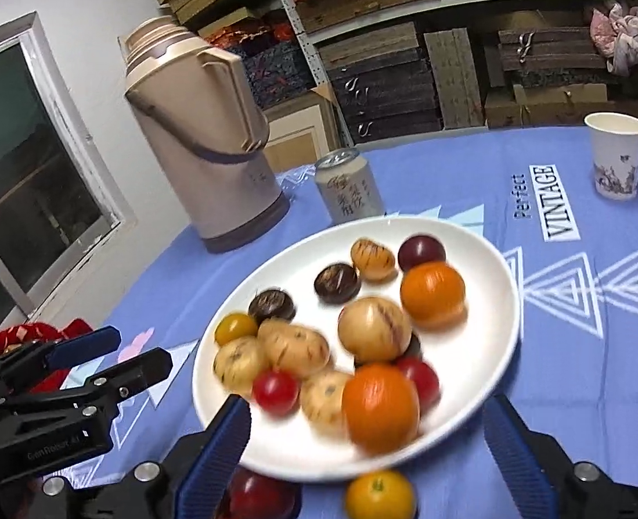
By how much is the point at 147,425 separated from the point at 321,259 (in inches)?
9.74

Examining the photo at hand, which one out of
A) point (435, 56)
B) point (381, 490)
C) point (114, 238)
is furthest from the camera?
point (114, 238)

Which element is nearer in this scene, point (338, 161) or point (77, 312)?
point (338, 161)

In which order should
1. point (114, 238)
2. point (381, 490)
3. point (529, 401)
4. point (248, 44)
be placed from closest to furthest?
point (381, 490) → point (529, 401) → point (114, 238) → point (248, 44)

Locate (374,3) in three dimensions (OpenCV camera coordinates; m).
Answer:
(0.157, -0.933, 1.033)

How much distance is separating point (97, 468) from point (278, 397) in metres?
0.245

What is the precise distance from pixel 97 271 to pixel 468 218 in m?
1.402

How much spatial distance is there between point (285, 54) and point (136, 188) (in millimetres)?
849

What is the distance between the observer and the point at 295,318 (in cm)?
32.3

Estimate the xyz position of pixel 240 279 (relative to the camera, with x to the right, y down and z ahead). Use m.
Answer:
(-0.100, 0.023, 0.446)

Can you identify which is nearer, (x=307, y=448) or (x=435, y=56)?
(x=307, y=448)

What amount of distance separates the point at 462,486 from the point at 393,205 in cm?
34.6

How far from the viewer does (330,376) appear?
20.9 centimetres

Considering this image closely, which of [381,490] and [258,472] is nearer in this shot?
[381,490]

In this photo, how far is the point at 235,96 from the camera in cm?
45.2

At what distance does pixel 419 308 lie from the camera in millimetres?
230

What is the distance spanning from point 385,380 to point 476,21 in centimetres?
135.0

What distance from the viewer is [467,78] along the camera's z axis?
111.6cm

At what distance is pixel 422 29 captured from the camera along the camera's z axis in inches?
42.96

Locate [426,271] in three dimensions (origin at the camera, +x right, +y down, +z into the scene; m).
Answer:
(0.074, 0.007, 0.237)

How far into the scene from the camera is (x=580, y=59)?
32.38 inches

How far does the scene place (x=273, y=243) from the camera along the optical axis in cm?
48.5

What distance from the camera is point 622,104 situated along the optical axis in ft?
2.674
